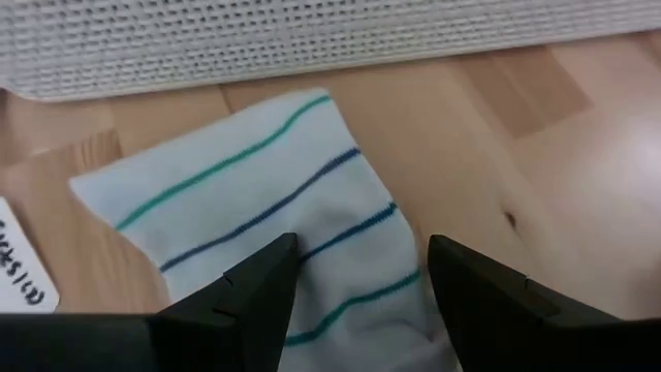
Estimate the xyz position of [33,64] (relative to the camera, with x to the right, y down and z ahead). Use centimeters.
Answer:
(-10.1, -4.2, 11.1)

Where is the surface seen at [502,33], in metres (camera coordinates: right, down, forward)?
(0.066, -0.060, 0.129)

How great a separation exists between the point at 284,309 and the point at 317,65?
9.3cm

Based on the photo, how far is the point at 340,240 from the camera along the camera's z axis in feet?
0.378

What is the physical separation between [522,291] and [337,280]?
2.33 inches

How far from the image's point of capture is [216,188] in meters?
0.122

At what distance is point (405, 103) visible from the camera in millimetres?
133

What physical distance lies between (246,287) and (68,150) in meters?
0.113

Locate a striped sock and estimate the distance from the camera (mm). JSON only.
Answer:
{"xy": [279, 216], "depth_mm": 119}

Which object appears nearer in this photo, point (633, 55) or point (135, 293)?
point (135, 293)

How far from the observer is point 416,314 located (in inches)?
4.21

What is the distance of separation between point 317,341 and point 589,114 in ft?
0.437

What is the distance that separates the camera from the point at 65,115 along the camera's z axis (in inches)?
5.34

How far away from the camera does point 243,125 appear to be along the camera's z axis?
0.421ft

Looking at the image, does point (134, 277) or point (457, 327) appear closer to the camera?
point (457, 327)

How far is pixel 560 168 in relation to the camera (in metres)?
0.123

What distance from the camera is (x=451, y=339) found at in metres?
0.088
